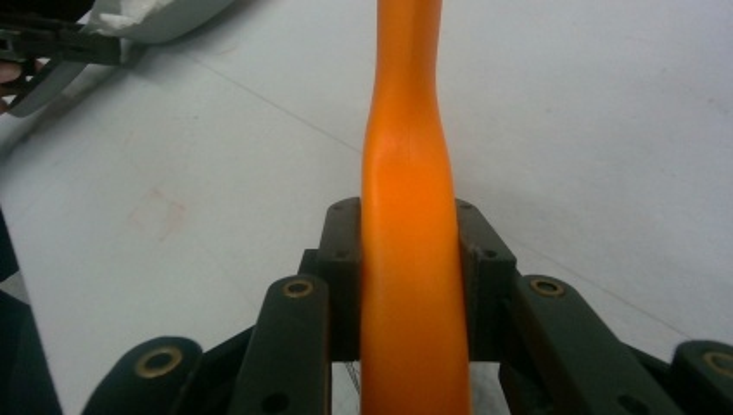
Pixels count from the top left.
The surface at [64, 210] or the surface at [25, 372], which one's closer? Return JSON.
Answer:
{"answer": "surface at [25, 372]"}
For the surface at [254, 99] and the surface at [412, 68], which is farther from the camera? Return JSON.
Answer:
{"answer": "surface at [254, 99]"}
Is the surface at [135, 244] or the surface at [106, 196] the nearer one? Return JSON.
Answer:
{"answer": "surface at [135, 244]"}
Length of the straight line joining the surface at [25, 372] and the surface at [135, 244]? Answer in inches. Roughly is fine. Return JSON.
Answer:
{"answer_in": 4}
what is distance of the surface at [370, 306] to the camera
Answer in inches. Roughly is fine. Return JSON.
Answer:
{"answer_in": 3}
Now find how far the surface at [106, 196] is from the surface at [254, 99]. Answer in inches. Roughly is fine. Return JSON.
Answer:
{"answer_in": 5}
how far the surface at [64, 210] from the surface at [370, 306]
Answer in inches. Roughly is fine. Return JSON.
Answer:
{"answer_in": 12}
